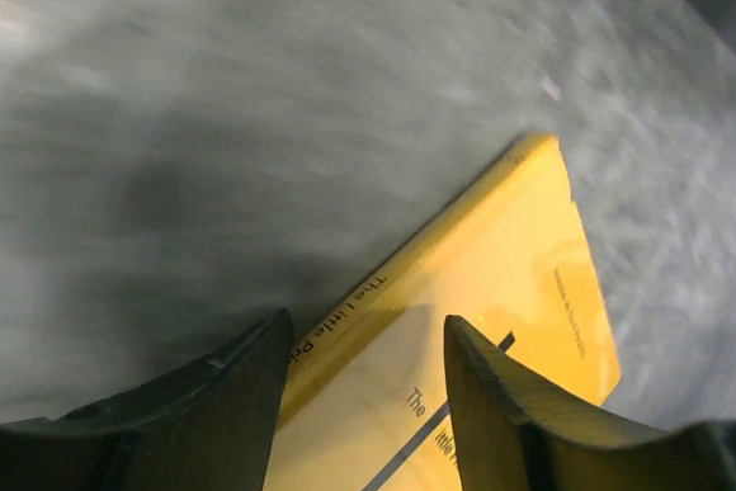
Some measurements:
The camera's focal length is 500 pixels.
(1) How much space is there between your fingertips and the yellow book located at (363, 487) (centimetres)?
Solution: 5.8 cm
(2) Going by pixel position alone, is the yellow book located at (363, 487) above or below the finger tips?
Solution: below
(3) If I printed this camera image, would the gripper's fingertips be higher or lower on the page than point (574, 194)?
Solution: lower
